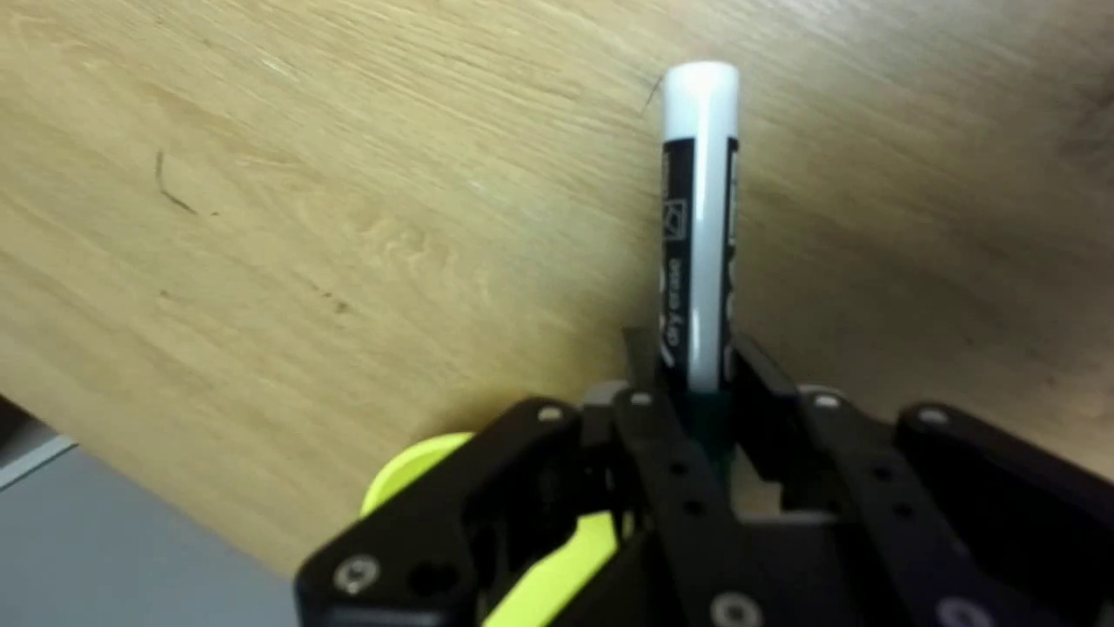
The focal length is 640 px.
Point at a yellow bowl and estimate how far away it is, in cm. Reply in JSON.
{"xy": [559, 576], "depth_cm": 38.6}
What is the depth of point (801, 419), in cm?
12.3
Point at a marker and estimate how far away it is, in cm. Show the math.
Location: (701, 84)
Opposite edges: (697, 392), (701, 62)
Size in the image = √((701 − 697)² + (392 − 62)²) = 330 px
True size ≈ 7.5 cm
Distance from the camera = focal length × true size ÷ size in the image = 640 × 7.5 ÷ 330 = 14.5 cm
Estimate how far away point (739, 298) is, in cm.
29.8
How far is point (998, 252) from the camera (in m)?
0.26
